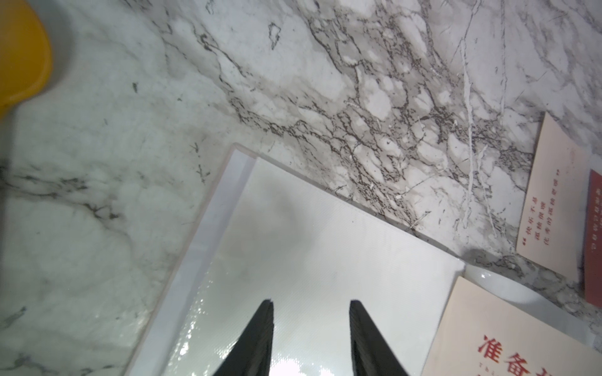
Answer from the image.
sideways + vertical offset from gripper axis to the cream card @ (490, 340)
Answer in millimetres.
121 mm right / 57 mm down
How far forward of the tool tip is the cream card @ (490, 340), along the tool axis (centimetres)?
2.0 cm
